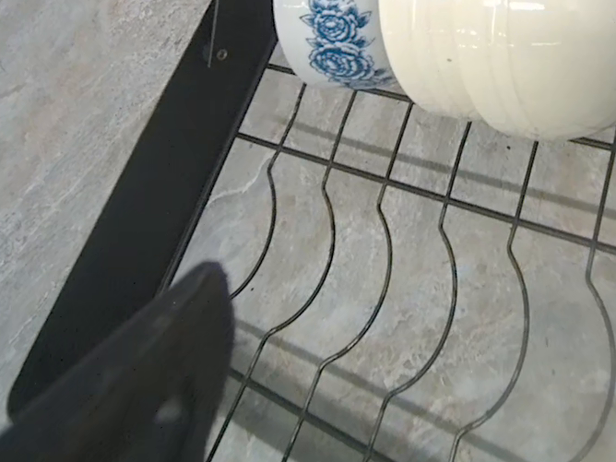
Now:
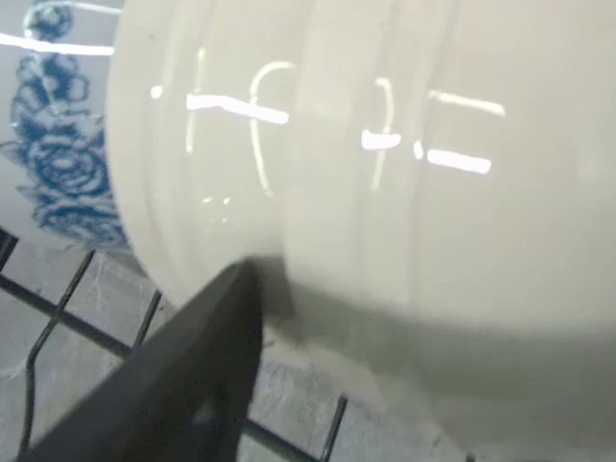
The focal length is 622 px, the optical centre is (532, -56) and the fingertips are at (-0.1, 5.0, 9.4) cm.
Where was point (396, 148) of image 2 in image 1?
[499, 5]
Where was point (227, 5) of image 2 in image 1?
out of view
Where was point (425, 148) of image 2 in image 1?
[510, 3]
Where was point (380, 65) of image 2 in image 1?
out of view
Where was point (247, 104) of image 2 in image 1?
out of view
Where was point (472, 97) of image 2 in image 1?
out of view
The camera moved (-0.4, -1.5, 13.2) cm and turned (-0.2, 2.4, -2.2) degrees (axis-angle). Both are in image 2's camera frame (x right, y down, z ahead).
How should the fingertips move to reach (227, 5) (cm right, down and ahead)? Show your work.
In image 1: out of view, so can't triangulate
Estimated depth ≈ 9.2 cm
Right of the camera = (x - centre x) · depth / focal length = (227 - 532) · 9.2 / 622 = -4.5 cm
Down from the camera = (y - centre y) · depth / focal length = (5 - (-56)) · 9.2 / 622 = 0.9 cm
From the fingertips = (right, down, depth) - fingertips = (-4.5, 0.9, 9.2) - (-0.1, 5.0, 9.4) = (-4.4, -4.1, -0.2) cm
If I closed now, would that point be between the fingertips? no
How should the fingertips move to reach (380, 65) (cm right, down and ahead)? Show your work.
In image 1: out of view, so can't triangulate
Estimated depth ≈ 8.1 cm
Right of the camera = (x - centre x) · depth / focal length = (380 - 532) · 8.1 / 622 = -2.0 cm
Down from the camera = (y - centre y) · depth / focal length = (65 - (-56)) · 8.1 / 622 = 1.6 cm
From the fingertips = (right, down, depth) - fingertips = (-2.0, 1.6, 8.1) - (-0.1, 5.0, 9.4) = (-1.9, -3.4, -1.3) cm
If I closed now, would that point be between the fingertips? no
